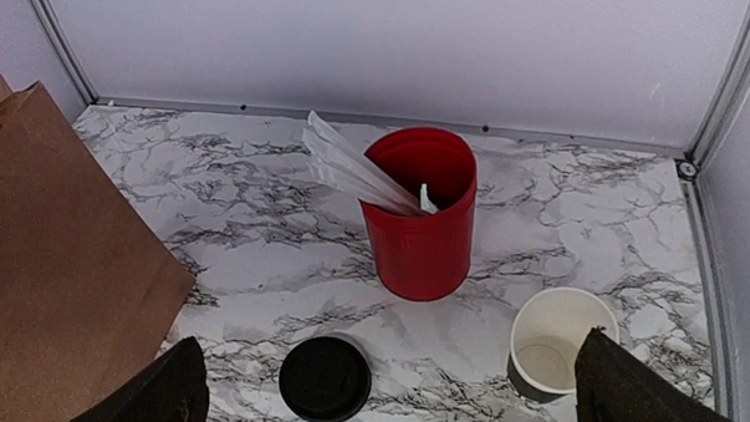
Reading the picture as a north-up map, is the black lid further north than the red cup? No
Should the gripper head left in the camera's view if it wants to get sideways closer to the black lid? Yes
